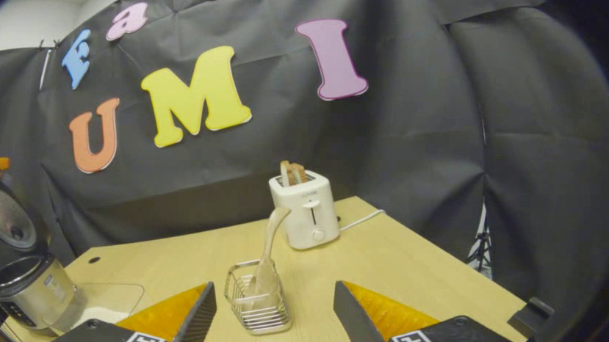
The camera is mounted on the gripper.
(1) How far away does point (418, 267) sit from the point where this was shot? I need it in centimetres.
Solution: Roughly 38.3 cm
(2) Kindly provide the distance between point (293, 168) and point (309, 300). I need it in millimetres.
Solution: Roughly 372 mm
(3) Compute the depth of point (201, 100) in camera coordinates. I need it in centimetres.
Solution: Roughly 68.4 cm
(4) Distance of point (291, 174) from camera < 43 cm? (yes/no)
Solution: No
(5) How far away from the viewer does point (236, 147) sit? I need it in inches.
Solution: Roughly 28.1 in
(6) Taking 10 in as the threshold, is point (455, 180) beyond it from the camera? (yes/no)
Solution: Yes
